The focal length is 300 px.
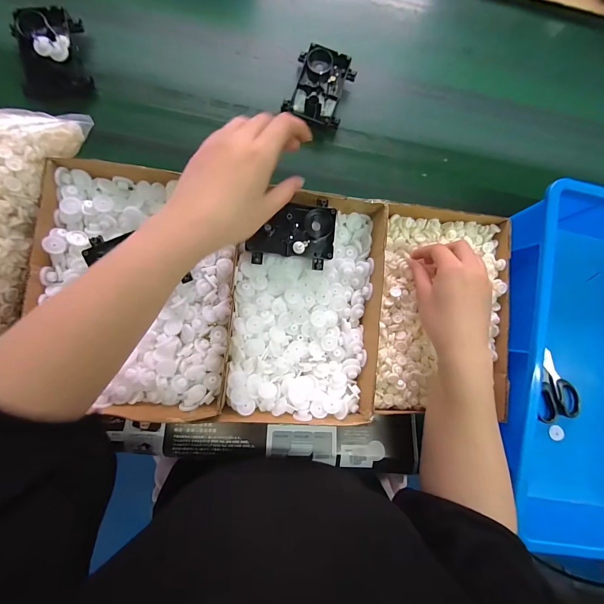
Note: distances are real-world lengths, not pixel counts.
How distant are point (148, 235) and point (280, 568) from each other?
0.394 m

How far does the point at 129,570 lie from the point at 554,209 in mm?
579

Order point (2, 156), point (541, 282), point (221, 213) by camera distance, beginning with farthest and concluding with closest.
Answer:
point (541, 282) → point (2, 156) → point (221, 213)

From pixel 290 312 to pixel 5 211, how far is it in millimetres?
301

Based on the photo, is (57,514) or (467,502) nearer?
(57,514)

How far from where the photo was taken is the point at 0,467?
205 mm

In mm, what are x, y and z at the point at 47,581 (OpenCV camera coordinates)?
(-194, 213, 232)

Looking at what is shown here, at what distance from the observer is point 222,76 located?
1.386ft

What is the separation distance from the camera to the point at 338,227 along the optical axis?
1.267 ft

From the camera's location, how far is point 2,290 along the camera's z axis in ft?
0.989

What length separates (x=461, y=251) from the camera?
0.335 meters

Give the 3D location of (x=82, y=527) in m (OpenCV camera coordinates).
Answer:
(-0.191, 0.196, 0.266)

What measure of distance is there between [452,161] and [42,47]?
53.8 cm

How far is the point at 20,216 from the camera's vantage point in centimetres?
30.5

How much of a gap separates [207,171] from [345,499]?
0.423 metres

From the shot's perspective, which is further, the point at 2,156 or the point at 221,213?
the point at 2,156

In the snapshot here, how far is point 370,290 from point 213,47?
1.304ft

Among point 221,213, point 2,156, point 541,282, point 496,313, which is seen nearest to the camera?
point 221,213

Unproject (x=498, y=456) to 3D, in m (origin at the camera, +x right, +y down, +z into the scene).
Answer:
(0.201, 0.158, 0.313)

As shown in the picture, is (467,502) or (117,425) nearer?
(467,502)

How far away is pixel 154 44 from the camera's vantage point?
409mm

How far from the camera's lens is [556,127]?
51.2cm

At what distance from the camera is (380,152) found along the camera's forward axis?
42.9 cm
